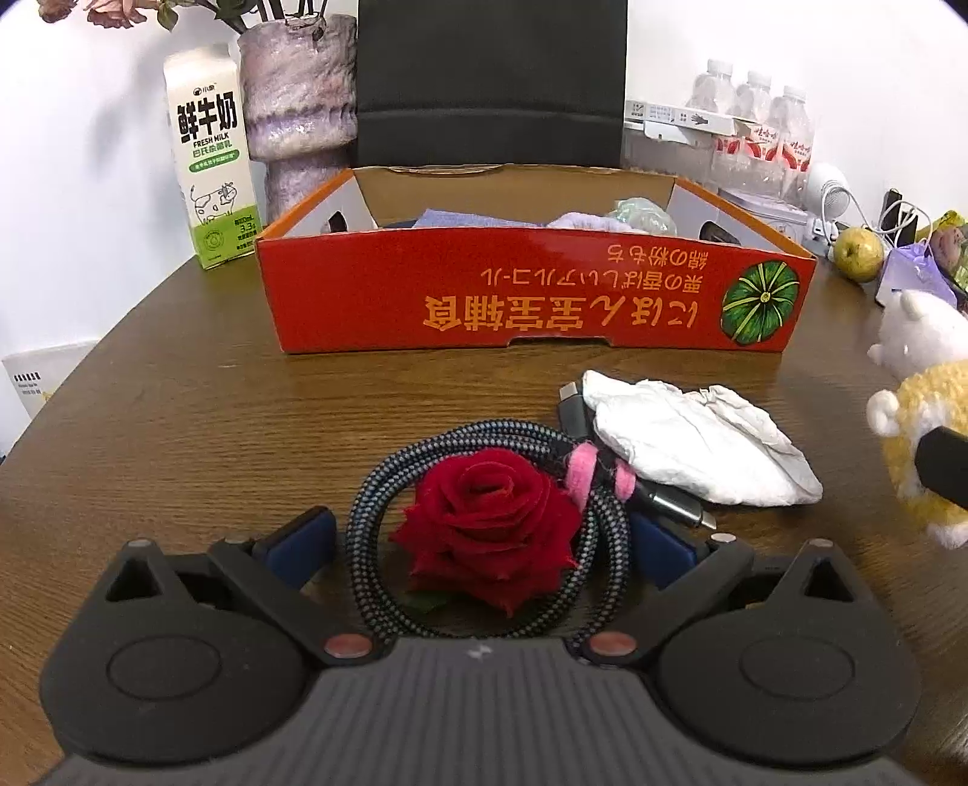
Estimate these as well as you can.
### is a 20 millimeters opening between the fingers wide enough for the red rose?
No

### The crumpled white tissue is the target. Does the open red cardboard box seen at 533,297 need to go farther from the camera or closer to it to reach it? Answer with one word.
closer

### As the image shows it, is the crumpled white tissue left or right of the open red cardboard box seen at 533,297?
right

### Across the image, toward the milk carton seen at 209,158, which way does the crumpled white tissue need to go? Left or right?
left

